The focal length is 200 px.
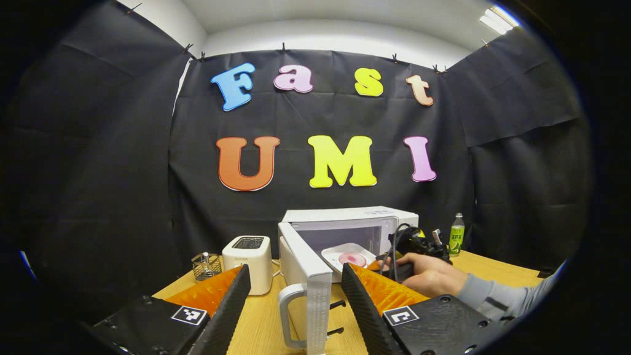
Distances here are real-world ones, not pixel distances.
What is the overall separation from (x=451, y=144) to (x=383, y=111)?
0.505 meters

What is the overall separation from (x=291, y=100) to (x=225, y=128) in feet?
1.219

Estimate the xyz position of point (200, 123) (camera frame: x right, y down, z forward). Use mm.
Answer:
(-565, -313, 822)

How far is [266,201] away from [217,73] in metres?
0.869

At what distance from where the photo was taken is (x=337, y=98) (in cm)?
97.9

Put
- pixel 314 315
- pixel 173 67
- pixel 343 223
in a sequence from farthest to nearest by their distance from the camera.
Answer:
1. pixel 173 67
2. pixel 343 223
3. pixel 314 315

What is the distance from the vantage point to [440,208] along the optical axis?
3.098ft

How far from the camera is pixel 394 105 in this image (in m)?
1.019

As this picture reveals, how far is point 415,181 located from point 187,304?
1061 millimetres

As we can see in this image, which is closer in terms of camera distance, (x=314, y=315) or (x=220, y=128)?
(x=314, y=315)

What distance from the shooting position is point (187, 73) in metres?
0.802

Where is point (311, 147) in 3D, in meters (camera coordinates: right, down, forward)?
(-0.019, -0.162, 0.928)

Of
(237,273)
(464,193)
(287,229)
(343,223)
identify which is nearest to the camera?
(237,273)

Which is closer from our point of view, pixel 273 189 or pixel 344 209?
pixel 344 209

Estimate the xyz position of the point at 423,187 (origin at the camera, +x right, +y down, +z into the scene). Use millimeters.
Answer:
(583, 58, 948)

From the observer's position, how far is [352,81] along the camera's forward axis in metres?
0.999

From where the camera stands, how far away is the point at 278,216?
0.845 meters

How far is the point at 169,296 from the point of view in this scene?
29.6 cm

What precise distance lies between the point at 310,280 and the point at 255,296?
1.227 ft

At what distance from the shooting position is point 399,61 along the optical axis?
3.535ft

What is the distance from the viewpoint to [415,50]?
3.705 feet

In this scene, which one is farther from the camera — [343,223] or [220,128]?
[220,128]

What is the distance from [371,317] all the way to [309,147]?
2.924 ft
